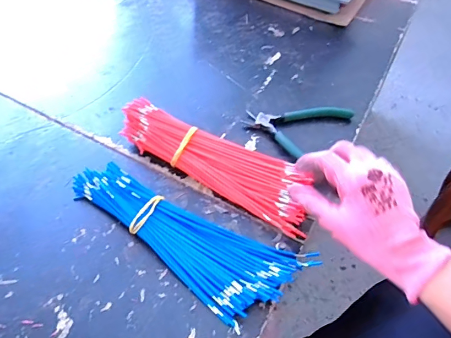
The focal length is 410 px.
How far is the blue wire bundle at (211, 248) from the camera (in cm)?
43.8
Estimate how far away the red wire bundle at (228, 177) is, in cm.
48.4
